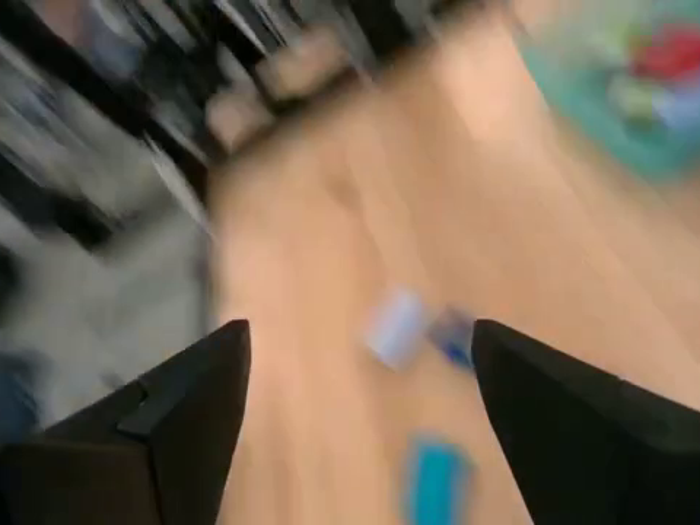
Tell me the distance between the camera and the point at (683, 270). A rough figure will do. Spell it out. three hundred forty-two millimetres
Which is at a greater distance from the camera, the point at (231, 393) or the point at (247, 428)? the point at (247, 428)
What is the depth value of the point at (288, 347)? A rough figure will do. Spell it out. five hundred three millimetres
Could you estimate how far the point at (422, 126) is from the camera? A rough figure will do. Spell it out. five hundred sixty-two millimetres
What's the camera depth reading for the point at (340, 197)? A rough figure will do. Spell it out. five hundred seventy-eight millimetres
